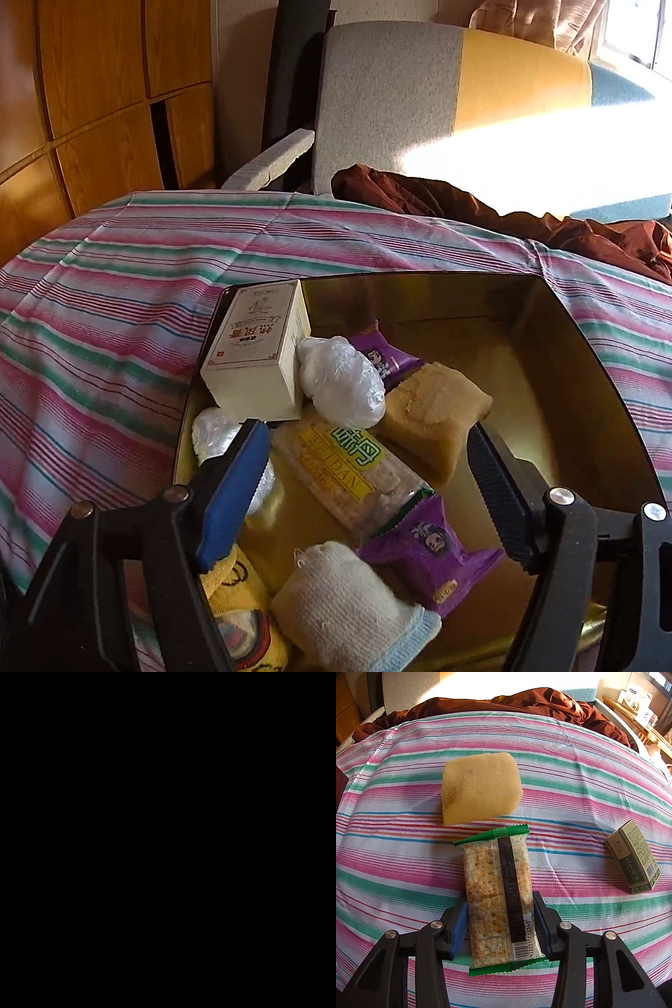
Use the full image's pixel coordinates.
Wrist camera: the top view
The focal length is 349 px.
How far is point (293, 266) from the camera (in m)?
0.36
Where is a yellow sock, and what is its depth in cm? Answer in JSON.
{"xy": [238, 610], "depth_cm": 10.8}
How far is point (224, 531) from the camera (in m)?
0.07
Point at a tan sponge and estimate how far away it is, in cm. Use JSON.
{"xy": [437, 418], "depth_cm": 20.1}
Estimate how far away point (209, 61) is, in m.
0.89
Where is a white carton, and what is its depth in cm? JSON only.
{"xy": [256, 360], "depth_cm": 18.8}
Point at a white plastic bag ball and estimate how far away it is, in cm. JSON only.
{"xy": [341, 383], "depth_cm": 19.6}
